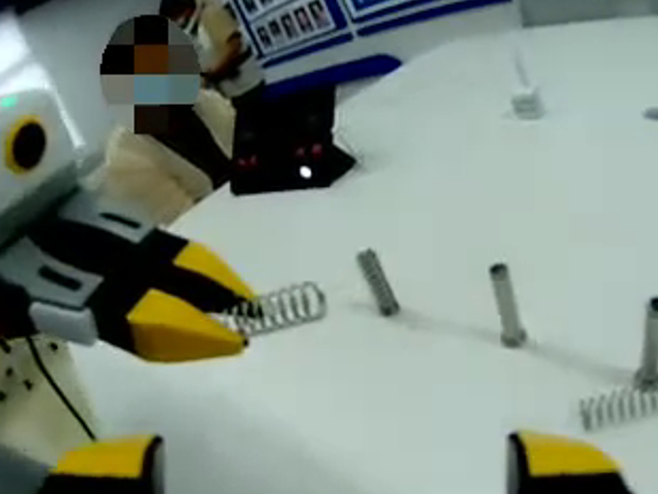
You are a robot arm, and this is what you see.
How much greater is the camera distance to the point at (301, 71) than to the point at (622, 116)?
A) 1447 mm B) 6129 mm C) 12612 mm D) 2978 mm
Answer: D) 2978 mm
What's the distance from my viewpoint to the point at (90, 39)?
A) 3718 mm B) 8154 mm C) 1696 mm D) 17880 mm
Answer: A) 3718 mm
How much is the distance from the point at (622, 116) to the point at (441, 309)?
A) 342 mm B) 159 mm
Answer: A) 342 mm
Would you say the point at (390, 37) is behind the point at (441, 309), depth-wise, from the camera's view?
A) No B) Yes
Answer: B) Yes
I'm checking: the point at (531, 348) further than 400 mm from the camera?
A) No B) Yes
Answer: A) No
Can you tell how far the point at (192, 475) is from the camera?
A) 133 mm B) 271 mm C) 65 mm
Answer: B) 271 mm
